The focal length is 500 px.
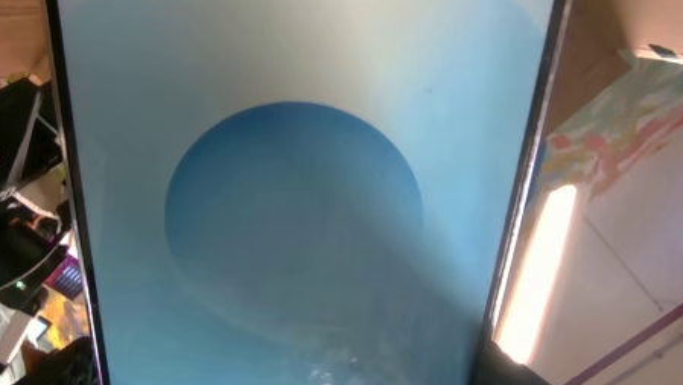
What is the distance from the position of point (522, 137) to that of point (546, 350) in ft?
8.94

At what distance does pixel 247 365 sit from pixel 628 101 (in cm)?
290.5

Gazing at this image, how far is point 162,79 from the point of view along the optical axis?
0.07 metres

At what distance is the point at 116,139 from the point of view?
68 mm

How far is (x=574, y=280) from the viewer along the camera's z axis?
2.55 meters

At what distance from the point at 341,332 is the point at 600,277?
2.75 m

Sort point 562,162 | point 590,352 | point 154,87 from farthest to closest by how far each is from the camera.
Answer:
point 562,162 → point 590,352 → point 154,87

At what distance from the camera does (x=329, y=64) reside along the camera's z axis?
0.07m

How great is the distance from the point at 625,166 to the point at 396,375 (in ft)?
9.26

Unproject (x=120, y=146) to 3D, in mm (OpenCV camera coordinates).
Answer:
(-32, -7, 69)

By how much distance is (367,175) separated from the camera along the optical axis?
0.250ft

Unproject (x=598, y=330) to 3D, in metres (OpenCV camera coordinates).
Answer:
(1.195, 0.650, 2.450)

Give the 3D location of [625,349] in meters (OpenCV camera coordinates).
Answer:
(1.244, 0.691, 2.315)

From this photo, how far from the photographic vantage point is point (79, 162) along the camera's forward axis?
0.07m

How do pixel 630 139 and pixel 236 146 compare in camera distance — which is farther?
pixel 630 139

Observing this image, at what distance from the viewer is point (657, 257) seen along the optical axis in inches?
95.60

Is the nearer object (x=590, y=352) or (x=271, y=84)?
(x=271, y=84)

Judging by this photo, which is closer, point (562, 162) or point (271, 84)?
point (271, 84)

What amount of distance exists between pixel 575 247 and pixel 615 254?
168 millimetres

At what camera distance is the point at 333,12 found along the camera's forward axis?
67mm

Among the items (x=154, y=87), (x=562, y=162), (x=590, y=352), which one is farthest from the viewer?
(x=562, y=162)

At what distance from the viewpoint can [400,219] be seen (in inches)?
3.12
